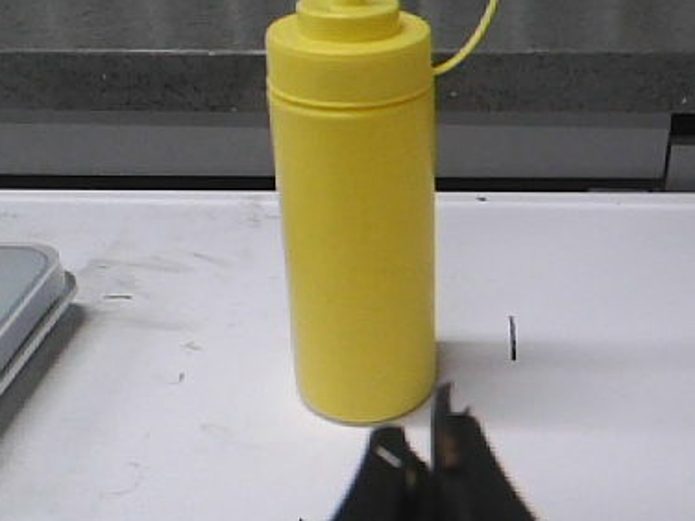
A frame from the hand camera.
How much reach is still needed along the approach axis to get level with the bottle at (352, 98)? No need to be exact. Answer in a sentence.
Moving straight along its axis, the tool tip reaches the level of the bottle at (352, 98) after 22 centimeters.

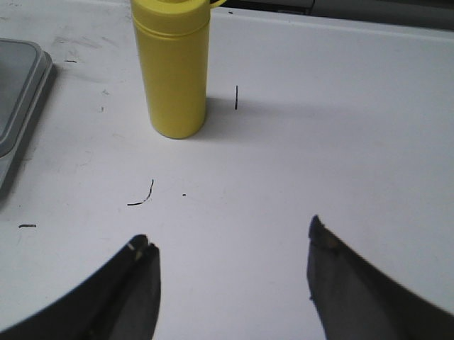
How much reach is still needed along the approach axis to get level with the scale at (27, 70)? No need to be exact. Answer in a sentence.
Moving straight along its axis, the tool tip reaches the level of the scale at (27, 70) after 29 centimeters.

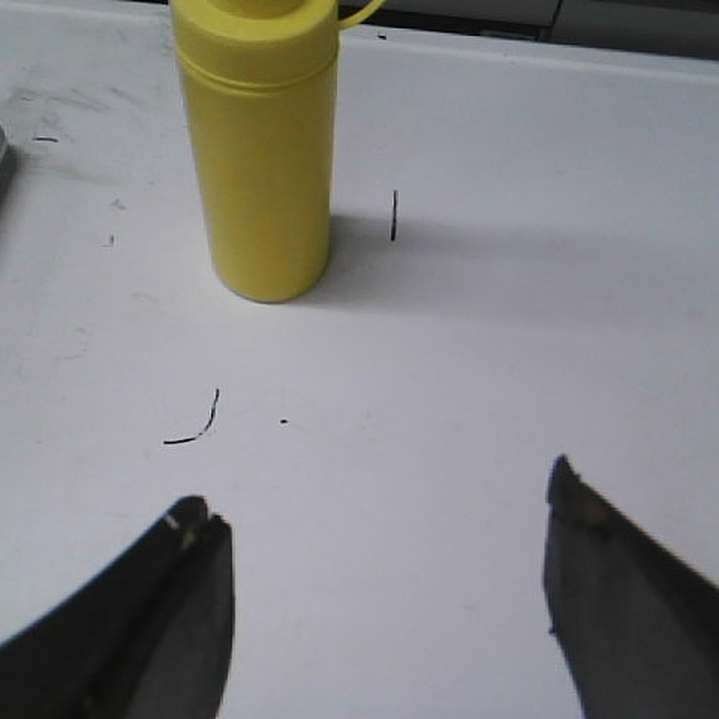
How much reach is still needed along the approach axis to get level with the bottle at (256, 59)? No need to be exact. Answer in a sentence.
Moving straight along its axis, the tool tip reaches the level of the bottle at (256, 59) after 18 centimeters.

